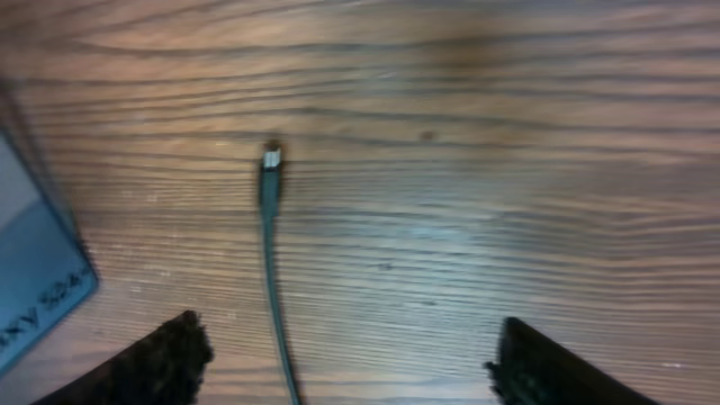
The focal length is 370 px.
### How far is the phone displaced sideways from the gripper fingers?
Left: 152 millimetres

### Looking down the gripper's axis, how far ahead of the tips is the phone?
73 millimetres

